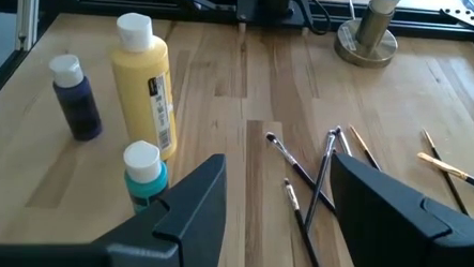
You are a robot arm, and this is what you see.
To spot the yellow bottle at [141, 56] near the end of an edge-to-edge sweep of the photo, should the sweep begin at the right or left edge?
right
Which way should the wrist camera pan, right or left, to push the white cap at [141, 153] out of the image soonest?
right
Swinging the camera right or left: which one points it more away from the white cap at [141, 153]?
right
